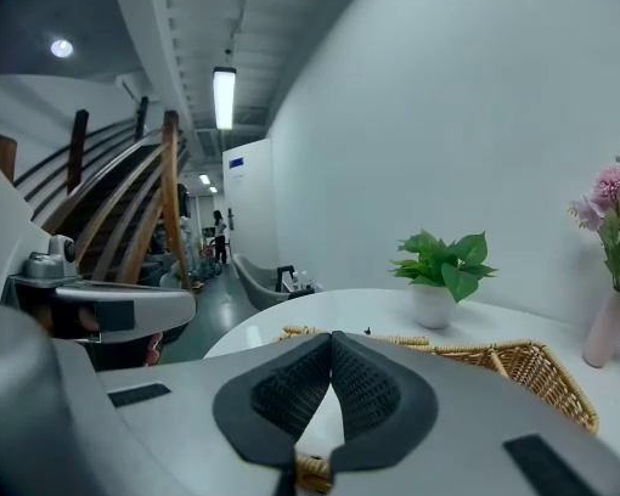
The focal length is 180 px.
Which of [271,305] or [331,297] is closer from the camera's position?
[331,297]

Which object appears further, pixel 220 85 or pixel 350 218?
pixel 220 85

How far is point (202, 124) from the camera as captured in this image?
255.3 centimetres

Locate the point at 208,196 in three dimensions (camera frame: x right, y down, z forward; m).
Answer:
(-2.096, -1.040, 3.516)

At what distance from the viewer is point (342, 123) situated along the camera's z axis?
0.841 metres

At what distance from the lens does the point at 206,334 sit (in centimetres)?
161.8

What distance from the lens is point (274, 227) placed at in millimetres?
2559

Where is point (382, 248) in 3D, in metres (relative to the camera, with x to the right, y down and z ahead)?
(0.295, 0.003, 0.715)

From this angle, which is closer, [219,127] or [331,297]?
[331,297]

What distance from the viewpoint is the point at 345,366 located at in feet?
0.298

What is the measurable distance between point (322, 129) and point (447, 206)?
36.60 inches

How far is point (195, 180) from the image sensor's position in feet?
11.167

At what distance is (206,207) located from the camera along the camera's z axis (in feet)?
11.547

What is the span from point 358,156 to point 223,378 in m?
0.896

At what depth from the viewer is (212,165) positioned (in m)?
3.468

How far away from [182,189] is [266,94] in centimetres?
225.2

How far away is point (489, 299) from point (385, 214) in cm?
45.8
